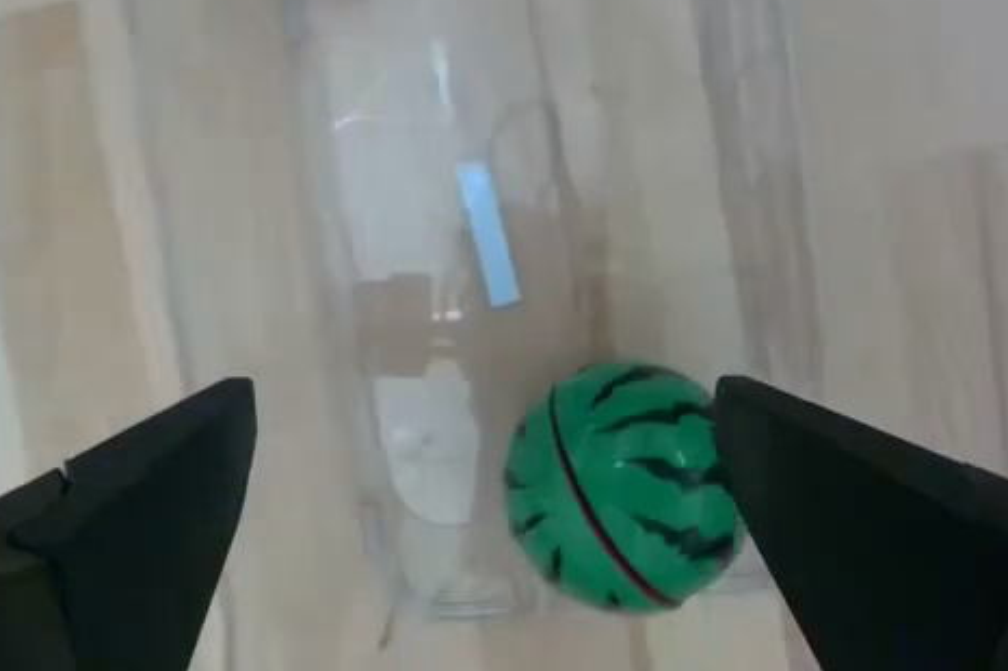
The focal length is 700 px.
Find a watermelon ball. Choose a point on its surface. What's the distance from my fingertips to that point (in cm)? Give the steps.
Where the fingertips would meet: at (492, 414), depth ~ 11.0 cm
Watermelon ball: at (626, 527), depth ~ 15.7 cm
Ahead = object depth - fingertip depth = 15.7 - 11.0 = 4.7 cm
Right of the fingertips ~ 3.5 cm
Down from the fingertips ~ 3.4 cm
Distance = sqrt(ahead**2 + right**2 + down**2) = sqrt(4.7**2 + 3.5**2 + 3.4**2) = 6.8 cm
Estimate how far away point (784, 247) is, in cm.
20.4
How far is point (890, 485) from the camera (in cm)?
7.2
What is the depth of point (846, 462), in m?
0.078
